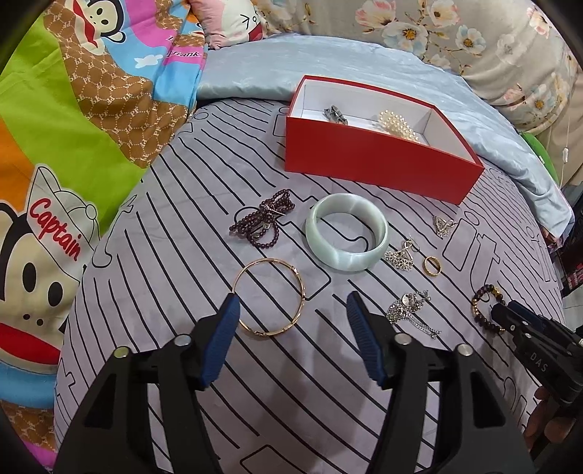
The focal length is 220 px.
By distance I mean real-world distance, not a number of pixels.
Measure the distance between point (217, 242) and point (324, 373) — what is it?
0.133 m

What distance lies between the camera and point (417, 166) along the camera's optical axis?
200mm

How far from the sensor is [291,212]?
0.208 meters

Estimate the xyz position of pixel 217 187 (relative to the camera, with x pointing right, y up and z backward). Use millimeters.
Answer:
(-76, 50, -218)

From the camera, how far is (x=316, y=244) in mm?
172

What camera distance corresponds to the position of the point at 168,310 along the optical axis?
0.147m

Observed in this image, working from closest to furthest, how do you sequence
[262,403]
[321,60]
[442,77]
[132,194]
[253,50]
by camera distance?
[262,403] < [132,194] < [321,60] < [253,50] < [442,77]

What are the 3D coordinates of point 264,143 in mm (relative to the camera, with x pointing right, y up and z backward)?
(-34, 117, -264)

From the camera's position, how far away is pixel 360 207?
0.657 feet

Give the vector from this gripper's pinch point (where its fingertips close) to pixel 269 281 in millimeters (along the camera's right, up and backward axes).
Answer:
(-17, 1, -38)

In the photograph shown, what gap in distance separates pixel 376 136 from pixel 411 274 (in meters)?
0.129

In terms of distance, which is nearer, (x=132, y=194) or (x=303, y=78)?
(x=132, y=194)

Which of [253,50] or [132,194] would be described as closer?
[132,194]

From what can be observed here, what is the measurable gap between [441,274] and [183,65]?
1.873ft

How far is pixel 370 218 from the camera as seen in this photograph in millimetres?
199

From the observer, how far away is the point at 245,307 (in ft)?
0.511

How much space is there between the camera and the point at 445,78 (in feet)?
2.085

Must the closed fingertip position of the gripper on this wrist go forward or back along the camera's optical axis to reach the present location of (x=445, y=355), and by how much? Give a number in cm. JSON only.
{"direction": "back", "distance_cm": 6.6}

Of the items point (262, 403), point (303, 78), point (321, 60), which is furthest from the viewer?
point (321, 60)

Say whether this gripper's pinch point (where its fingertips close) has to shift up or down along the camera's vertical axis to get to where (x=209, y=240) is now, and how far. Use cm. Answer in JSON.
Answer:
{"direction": "up", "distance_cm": 3.1}

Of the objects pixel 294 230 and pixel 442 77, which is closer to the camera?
pixel 294 230

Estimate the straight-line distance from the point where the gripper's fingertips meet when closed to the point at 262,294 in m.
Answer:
0.039

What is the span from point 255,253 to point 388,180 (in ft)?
0.529

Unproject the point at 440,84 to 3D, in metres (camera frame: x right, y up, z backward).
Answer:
(0.571, 0.586, -0.566)

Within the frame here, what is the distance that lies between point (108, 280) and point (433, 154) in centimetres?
33.5

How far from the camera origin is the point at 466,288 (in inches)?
6.60

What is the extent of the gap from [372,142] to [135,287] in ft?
0.817
